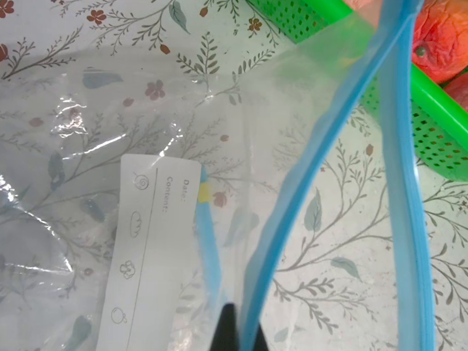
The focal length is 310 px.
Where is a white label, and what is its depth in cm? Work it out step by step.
Location: (157, 179)
Edges: (108, 280), (179, 290)
Span in pixels = √((179 - 108)² + (290 - 280)²) = 72 px
Actual span ≈ 5.0 cm
Depth = focal length × actual span / span in pixels = 310 × 5.0 / 72 = 21.5 cm
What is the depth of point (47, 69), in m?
0.248
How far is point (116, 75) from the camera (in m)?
0.254
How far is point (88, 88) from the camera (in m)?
0.248
